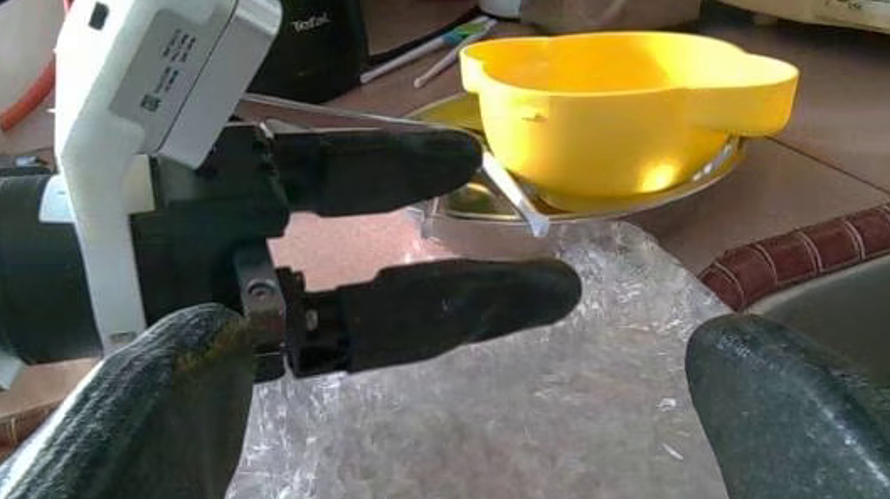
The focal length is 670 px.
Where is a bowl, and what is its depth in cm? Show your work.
Pixel: (603, 116)
Edges: (485, 129), (791, 108)
Span in pixels = √((791 − 485)² + (129 − 108)²) = 307 px
Physical span ≈ 10.9 cm
Depth = focal length × physical span / span in pixels = 670 × 10.9 / 307 = 23.8 cm
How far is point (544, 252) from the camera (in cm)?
21.3
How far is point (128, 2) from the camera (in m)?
0.116
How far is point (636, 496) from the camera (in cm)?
14.1
